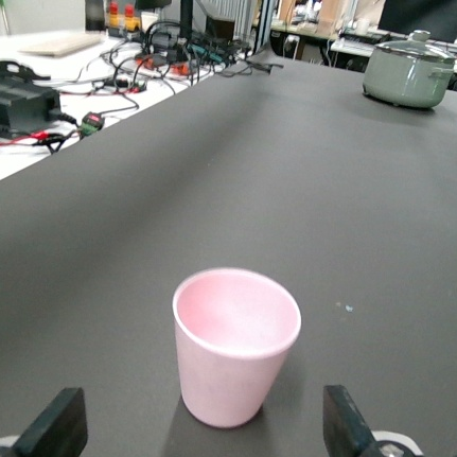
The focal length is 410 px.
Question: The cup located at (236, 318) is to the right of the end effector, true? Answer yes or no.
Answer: Yes

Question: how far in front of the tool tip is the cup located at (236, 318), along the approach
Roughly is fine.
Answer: 0.12 m

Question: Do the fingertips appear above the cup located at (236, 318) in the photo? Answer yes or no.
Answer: No

